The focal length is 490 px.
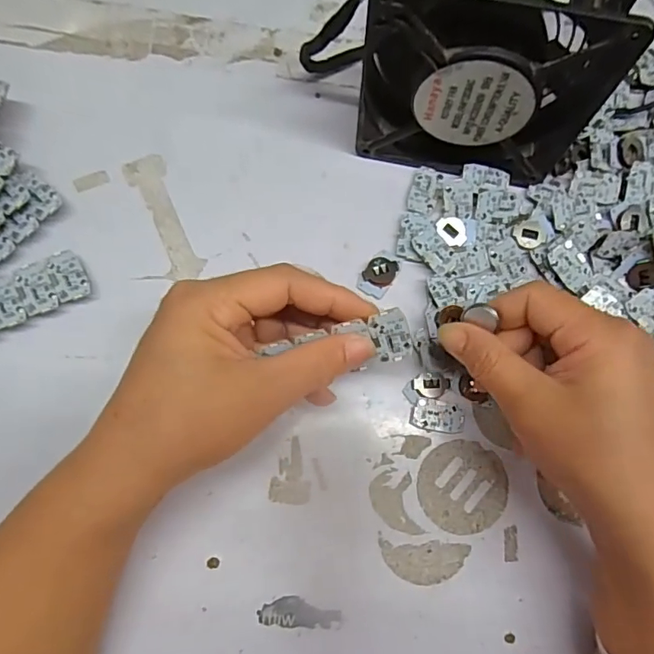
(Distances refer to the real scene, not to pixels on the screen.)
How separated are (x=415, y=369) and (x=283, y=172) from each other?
149 mm

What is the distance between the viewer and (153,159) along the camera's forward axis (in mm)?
323

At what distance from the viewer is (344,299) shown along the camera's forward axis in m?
0.227

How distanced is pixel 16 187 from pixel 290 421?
20.0 cm

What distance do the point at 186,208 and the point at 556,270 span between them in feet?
0.754

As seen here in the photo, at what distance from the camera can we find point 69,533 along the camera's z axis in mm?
197

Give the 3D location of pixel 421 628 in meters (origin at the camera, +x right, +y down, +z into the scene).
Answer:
(0.054, 0.172, 0.257)

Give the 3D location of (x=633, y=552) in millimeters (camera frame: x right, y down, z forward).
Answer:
(134, 98, 197)

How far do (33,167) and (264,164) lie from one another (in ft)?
0.435

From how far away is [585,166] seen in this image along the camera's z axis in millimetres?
322

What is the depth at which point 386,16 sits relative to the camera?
226 millimetres

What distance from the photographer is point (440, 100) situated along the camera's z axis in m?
0.268

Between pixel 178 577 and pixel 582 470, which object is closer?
pixel 582 470

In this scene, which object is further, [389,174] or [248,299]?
[389,174]

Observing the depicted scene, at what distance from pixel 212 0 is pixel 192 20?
20 millimetres

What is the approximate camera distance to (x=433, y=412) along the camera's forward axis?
28.4 cm

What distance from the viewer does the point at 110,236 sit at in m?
0.304

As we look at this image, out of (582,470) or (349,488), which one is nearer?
(582,470)

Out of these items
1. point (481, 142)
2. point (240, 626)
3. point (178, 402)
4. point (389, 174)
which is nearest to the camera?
point (178, 402)

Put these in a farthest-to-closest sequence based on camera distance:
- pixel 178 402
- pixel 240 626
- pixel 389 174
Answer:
pixel 389 174, pixel 240 626, pixel 178 402

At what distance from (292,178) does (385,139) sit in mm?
62

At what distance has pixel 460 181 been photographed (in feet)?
1.029

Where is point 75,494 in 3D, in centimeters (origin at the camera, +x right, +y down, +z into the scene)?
(-10.1, 6.9, 19.6)
